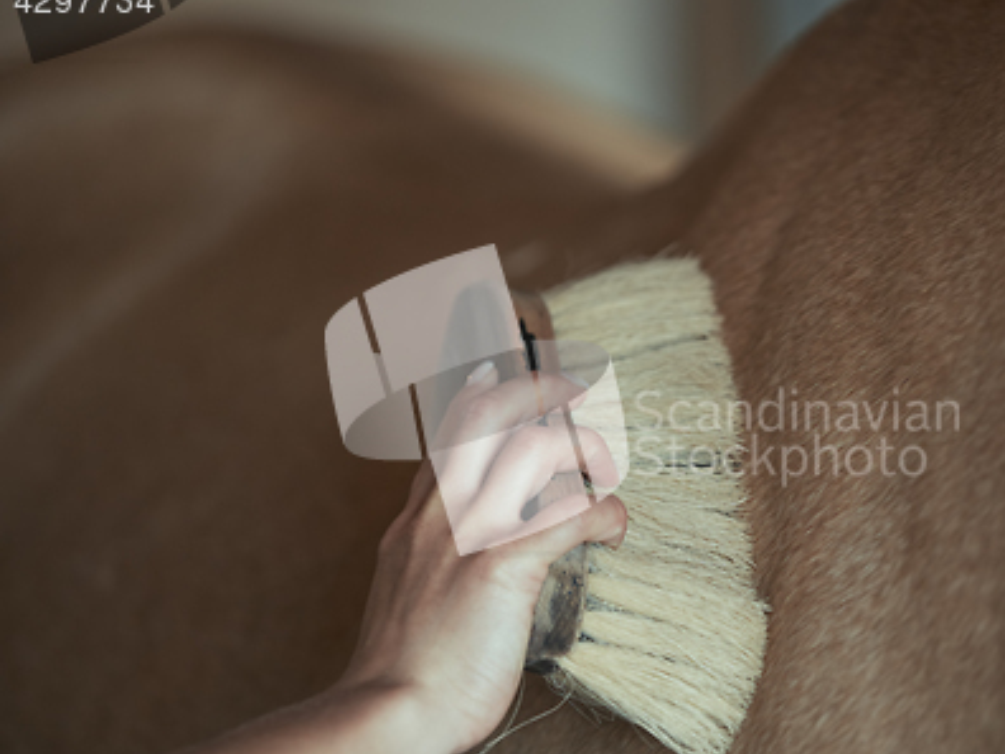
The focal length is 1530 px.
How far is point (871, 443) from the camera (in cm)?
60.6
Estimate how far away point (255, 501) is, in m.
0.860
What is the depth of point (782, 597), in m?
0.622
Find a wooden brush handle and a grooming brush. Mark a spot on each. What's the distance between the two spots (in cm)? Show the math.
Wooden brush handle: pixel (574, 562), depth ~ 61.8 cm
Grooming brush: pixel (681, 519), depth ~ 66.3 cm
Offset in the image plane ~ 4.7 cm
Depth offset = 66.3 - 61.8 = 4.5 cm
Distance = sqrt(offset in the image plane**2 + depth offset**2) = sqrt(4.7**2 + 4.5**2) = 6.5 cm
